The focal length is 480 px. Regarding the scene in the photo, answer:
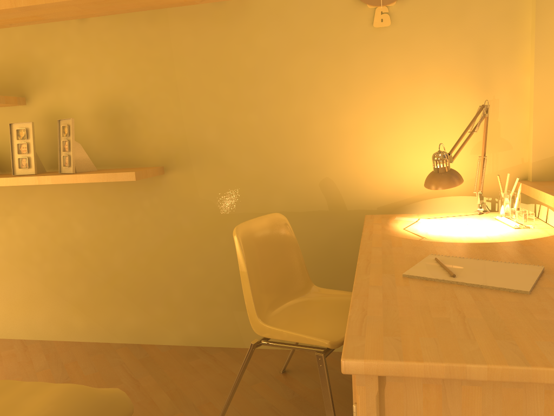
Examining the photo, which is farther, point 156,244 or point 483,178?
point 156,244

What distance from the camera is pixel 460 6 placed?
2.05m

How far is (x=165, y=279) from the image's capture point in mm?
2564

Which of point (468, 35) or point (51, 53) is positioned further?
point (51, 53)

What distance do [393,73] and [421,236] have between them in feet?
2.75

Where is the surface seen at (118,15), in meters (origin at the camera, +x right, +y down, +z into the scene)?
(-0.79, -0.95, 2.38)

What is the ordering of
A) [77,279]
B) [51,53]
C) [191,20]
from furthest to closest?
[77,279] → [51,53] → [191,20]

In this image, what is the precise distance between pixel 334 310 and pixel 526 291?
0.87m

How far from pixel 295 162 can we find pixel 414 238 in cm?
81

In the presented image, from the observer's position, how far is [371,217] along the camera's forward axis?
6.91 ft

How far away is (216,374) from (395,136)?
4.57ft

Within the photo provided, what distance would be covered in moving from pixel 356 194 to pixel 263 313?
79 centimetres

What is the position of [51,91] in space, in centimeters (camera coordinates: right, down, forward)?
(-118, -61, 252)

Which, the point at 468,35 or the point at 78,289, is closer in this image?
the point at 468,35

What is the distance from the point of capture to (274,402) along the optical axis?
2007 mm

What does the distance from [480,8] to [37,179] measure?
7.02 ft

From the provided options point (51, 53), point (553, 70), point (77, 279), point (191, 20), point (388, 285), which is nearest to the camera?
point (388, 285)

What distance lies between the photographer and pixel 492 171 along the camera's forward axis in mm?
2136

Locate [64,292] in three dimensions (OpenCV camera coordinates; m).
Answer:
(-1.20, 0.47, 2.71)

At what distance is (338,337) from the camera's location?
5.25ft

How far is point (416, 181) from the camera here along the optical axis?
7.25 feet

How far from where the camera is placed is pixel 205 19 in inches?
90.1

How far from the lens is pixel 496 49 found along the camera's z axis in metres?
2.05
